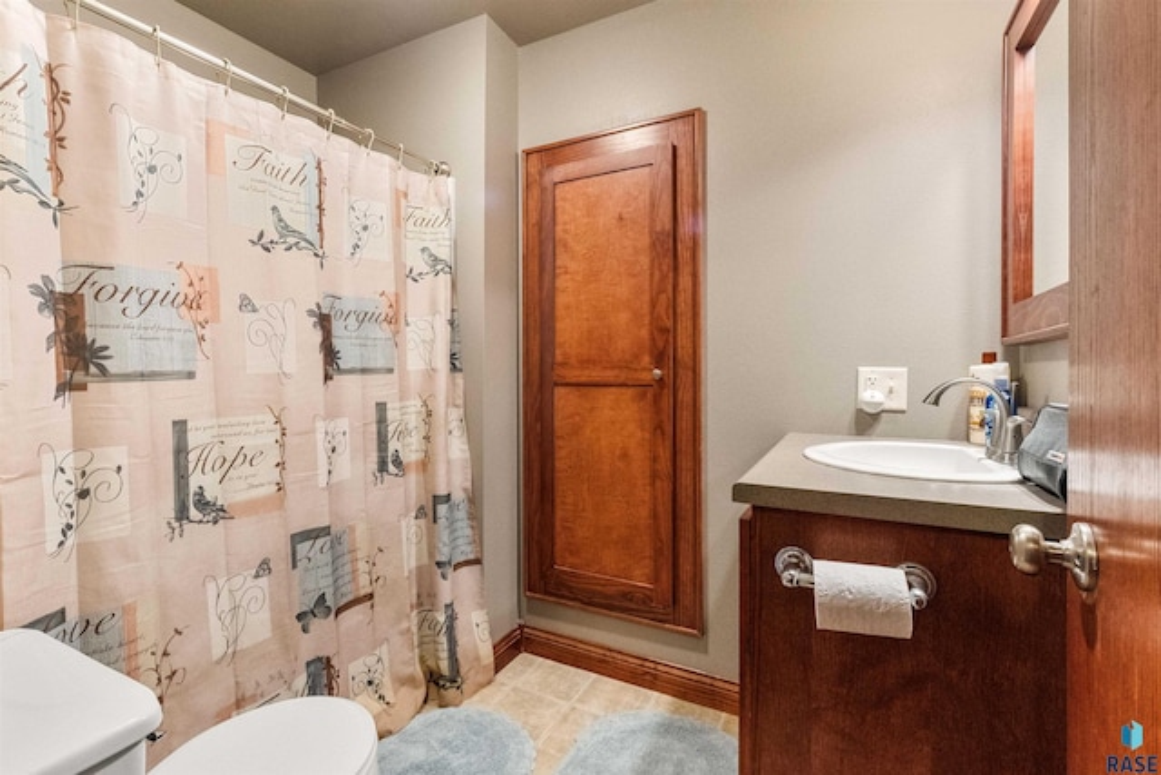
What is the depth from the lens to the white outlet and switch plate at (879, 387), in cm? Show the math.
Edges: (856, 390), (907, 390)
Physical size across the view ≈ 14.9 cm
Size in the image = 907 − 856 = 51 px
Focal length ≈ 510 px
Depth = focal length × physical size / size in the image = 510 × 14.9 / 51 = 149.0 cm
